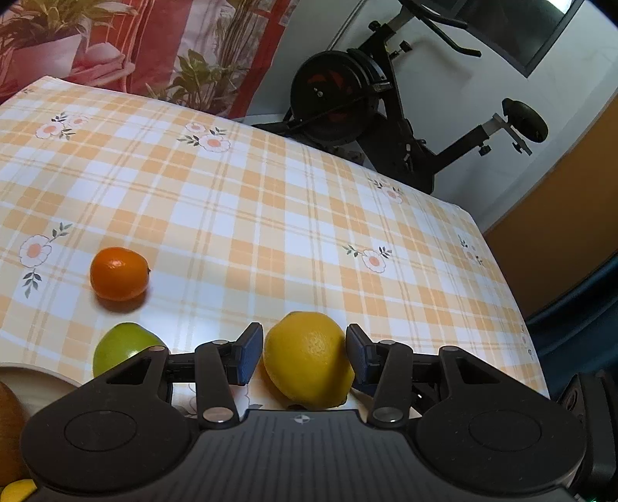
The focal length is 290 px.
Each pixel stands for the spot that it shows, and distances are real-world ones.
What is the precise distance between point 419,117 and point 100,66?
1.300 m

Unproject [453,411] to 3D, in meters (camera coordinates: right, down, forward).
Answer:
(0.037, 0.036, 0.056)

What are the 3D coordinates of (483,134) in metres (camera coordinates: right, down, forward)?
(0.666, -0.467, 0.831)

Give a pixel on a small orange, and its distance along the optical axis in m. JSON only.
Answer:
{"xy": [119, 273], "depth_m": 0.149}

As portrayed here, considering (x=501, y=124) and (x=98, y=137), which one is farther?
(x=501, y=124)

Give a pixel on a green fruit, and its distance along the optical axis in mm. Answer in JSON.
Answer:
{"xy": [123, 346], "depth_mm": 117}

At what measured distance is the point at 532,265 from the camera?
0.643 meters

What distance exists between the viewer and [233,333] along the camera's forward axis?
0.631ft

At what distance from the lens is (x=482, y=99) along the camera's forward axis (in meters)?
0.954

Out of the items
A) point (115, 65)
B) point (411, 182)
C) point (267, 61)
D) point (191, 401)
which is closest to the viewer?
point (191, 401)

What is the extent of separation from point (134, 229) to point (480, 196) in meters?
1.392

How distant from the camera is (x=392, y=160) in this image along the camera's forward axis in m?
1.103

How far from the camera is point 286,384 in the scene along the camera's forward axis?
0.152 metres

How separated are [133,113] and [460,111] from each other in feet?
4.291

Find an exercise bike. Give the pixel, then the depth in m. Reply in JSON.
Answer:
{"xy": [371, 112], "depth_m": 1.076}

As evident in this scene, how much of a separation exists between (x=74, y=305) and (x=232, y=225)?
0.489 ft

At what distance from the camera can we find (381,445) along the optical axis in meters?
0.050

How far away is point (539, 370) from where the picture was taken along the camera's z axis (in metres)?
0.340

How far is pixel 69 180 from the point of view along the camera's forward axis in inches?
7.58

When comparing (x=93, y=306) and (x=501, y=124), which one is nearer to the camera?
(x=93, y=306)

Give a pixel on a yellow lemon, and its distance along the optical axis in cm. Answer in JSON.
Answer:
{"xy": [307, 380], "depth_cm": 14.5}
